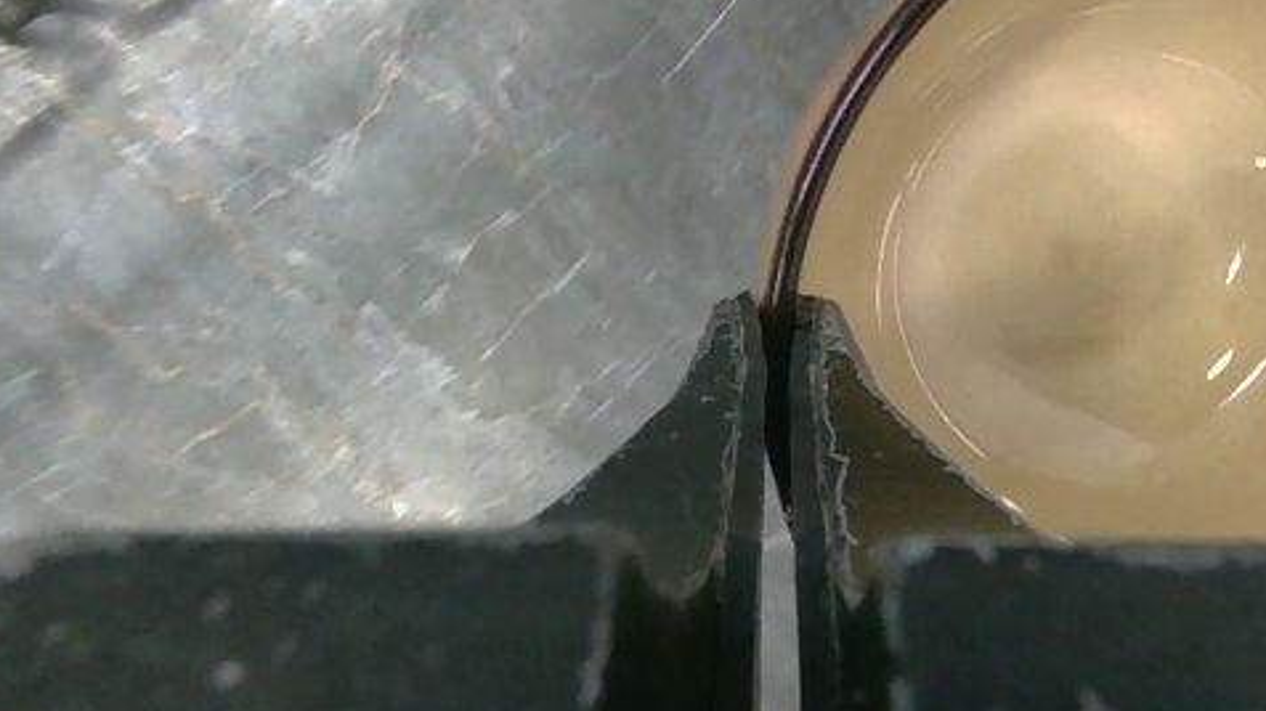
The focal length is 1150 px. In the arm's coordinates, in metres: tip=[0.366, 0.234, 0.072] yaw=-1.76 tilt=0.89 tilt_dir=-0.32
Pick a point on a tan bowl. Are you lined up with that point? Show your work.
Tan bowl: at (1211, 224)
Spot straight below the gripper: (729, 284)
Offset right in the picture ~ 0.073 m
Offset up in the picture ~ 0.012 m
Picture right, in the arm's axes = (cos(yaw), sin(yaw)) = (cos(-1.76), sin(-1.76)) = (-0.188, -0.982)
Picture up, in the arm's axes = (-sin(yaw), cos(yaw)) = (0.982, -0.188)
Move = offset right * picture right + offset up * picture up = 0.073 * (-0.188, -0.982) + 0.012 * (0.982, -0.188) = (-0.002, -0.074) m
New position = tip + move = (0.366, 0.234) + (-0.002, -0.074) = (0.364, 0.160) m
Distance to move = sqrt((-0.002)**2 + (-0.074)**2) = 0.074 m
Lined up (within 0.02 m)? 0.074 >= 0.02, so no
